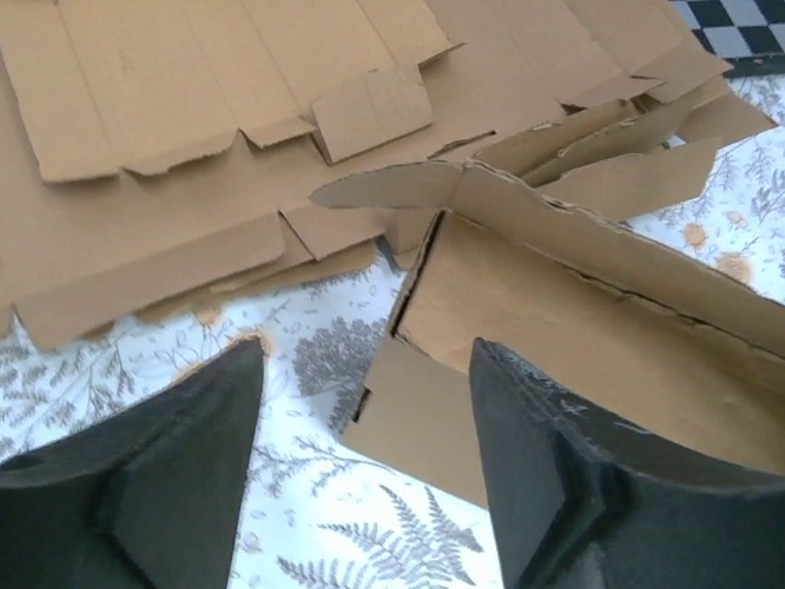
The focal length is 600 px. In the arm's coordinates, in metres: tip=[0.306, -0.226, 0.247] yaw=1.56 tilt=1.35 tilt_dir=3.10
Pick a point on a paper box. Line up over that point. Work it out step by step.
Paper box: pixel (731, 376)
Where the gripper would land: (326, 488)
Error right in the picture: about 0.136 m
Error up in the picture: about 0.014 m
Picture right, in the arm's axes = (cos(yaw), sin(yaw)) = (cos(1.56), sin(1.56)) = (0.011, 1.000)
Picture up, in the arm's axes = (-sin(yaw), cos(yaw)) = (-1.000, 0.011)
Move = error right * picture right + error up * picture up = 0.136 * (0.011, 1.000) + 0.014 * (-1.000, 0.011) = (-0.013, 0.136) m
New position = tip + move = (0.306, -0.226) + (-0.013, 0.136) = (0.293, -0.090) m
Length of the move = sqrt((-0.013)^2 + 0.136^2) = 0.137 m
Lined up before the move (within 0.02 m)? 0.137 >= 0.02, so no
